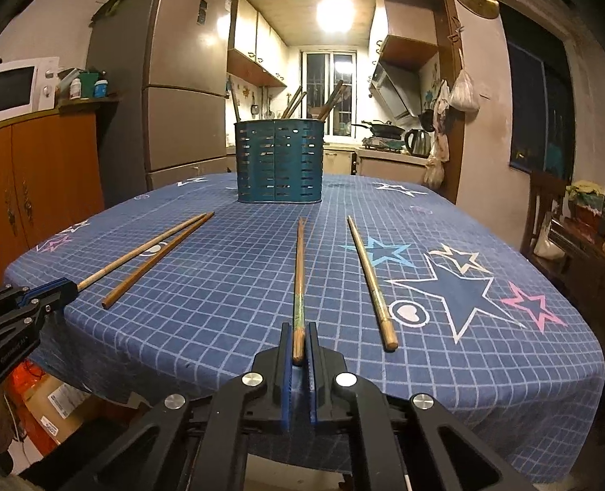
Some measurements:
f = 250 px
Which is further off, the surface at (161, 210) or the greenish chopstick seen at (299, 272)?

surface at (161, 210)

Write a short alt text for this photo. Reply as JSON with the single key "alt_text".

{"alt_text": "Robot gripper over a blue-covered table with wooden sticks and a basket, with a kitchen behind"}

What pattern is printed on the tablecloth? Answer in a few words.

A grid with stars and hearts

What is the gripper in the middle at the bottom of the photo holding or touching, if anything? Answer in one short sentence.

Its jaws are around the near end of a wooden stick.

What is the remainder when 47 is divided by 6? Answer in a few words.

The remainder is 5

